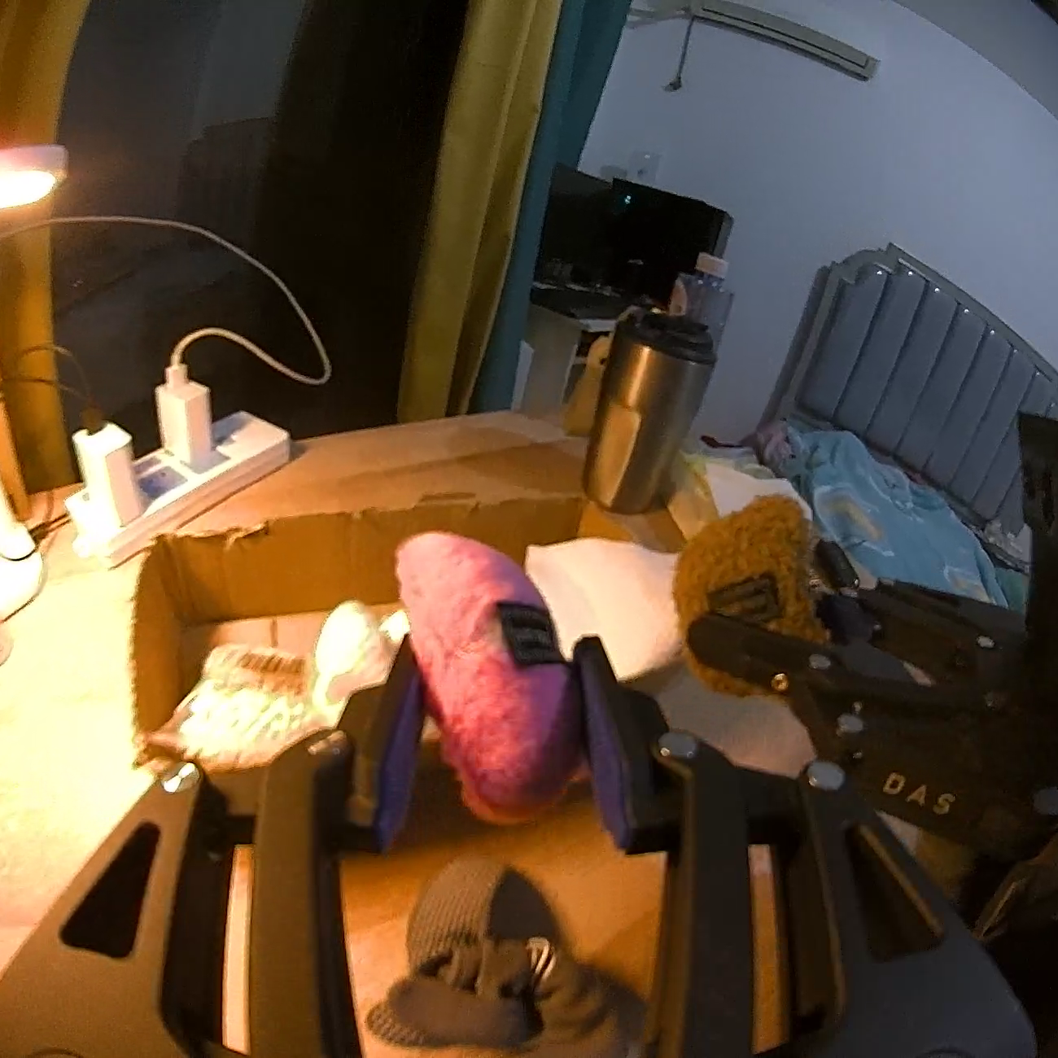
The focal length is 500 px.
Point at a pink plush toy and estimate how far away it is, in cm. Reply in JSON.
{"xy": [499, 681], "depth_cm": 9.4}
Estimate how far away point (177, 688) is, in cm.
20.5
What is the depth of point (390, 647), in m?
0.192
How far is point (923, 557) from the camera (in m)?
1.119
